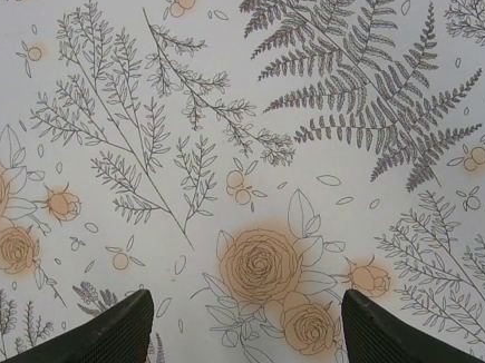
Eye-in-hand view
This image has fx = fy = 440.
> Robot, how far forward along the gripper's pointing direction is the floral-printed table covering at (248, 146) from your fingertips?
10.9 cm
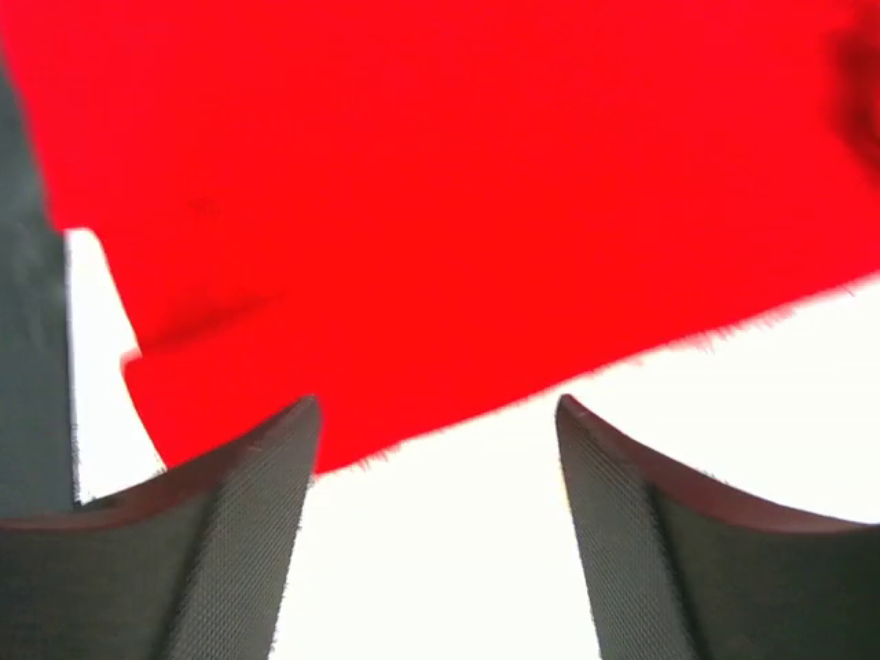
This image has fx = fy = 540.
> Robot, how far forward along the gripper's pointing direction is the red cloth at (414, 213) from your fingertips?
12.7 cm
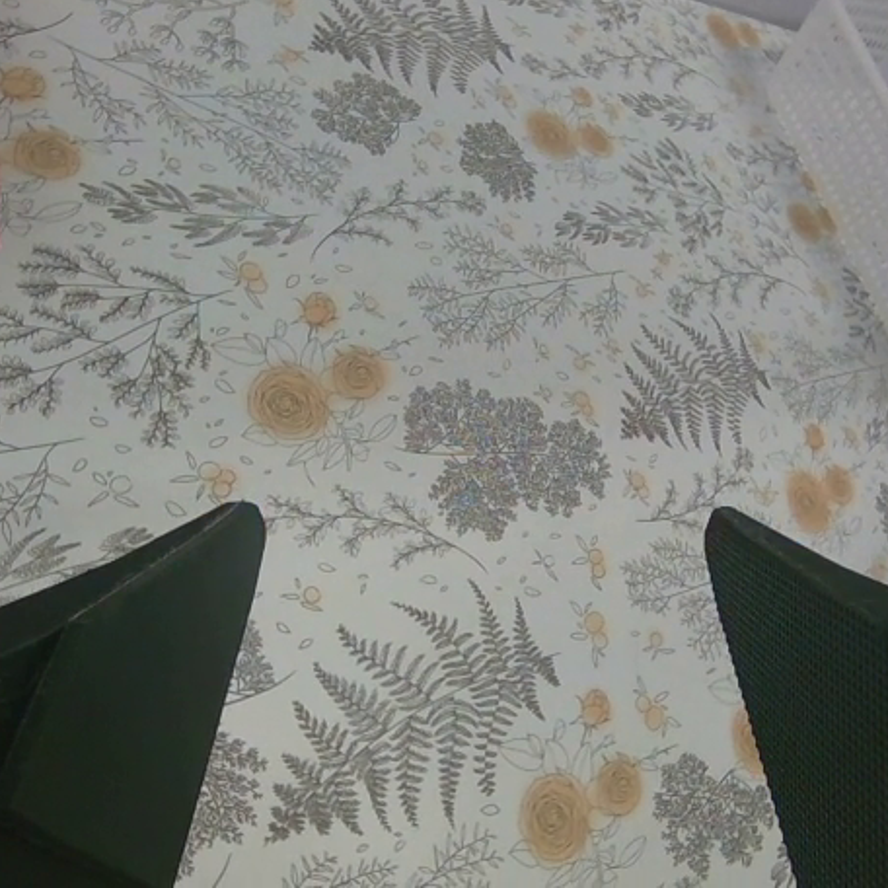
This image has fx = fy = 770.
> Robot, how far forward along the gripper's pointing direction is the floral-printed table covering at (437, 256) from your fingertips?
28.0 cm
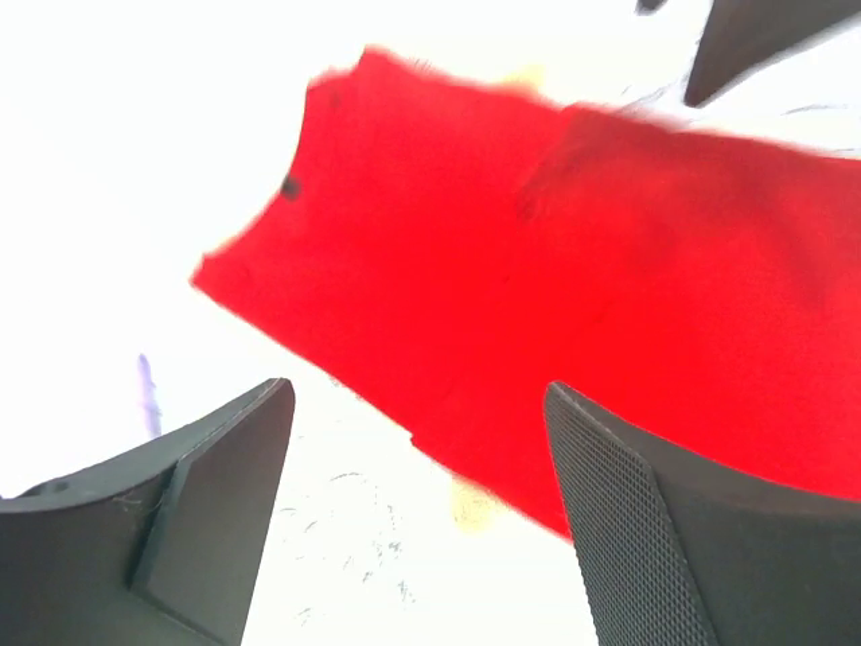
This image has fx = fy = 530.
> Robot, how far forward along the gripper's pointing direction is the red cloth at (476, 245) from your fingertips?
17.7 cm
